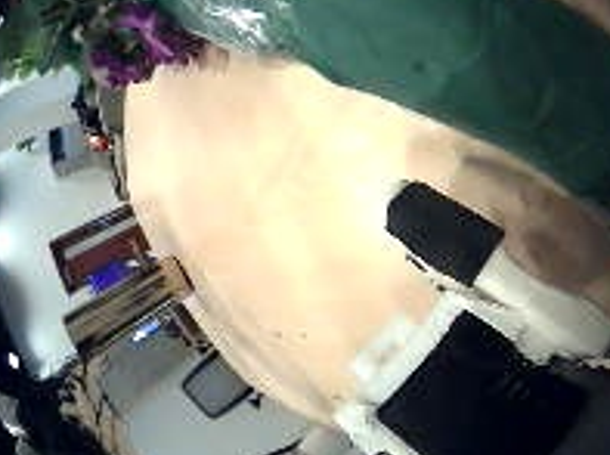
For this photo, is the spot at pixel 354,177 or the spot at pixel 162,134 closer to the camera?
spot at pixel 354,177
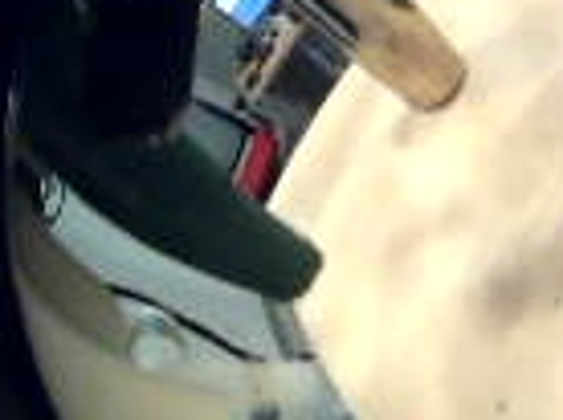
For this photo, is the spot at pixel 548,267 or the spot at pixel 324,148 closer to the camera?
spot at pixel 548,267
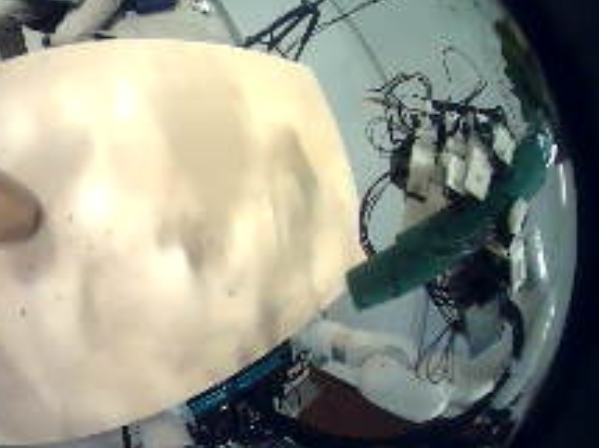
For this photo, is the spot at pixel 93,129 or the spot at pixel 260,182 closer to the camera?
spot at pixel 93,129
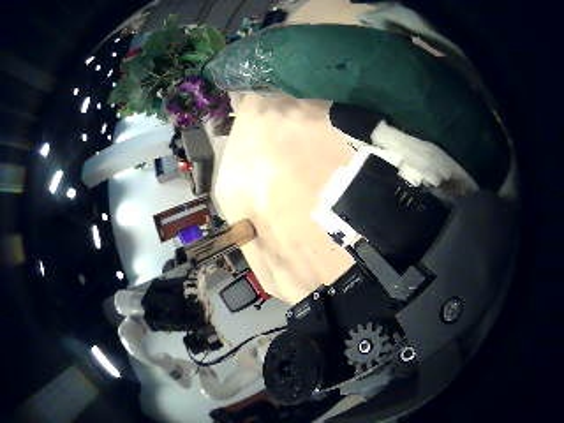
For this photo, is the spot at pixel 302,237 or the spot at pixel 254,325 closer to the camera?
spot at pixel 302,237
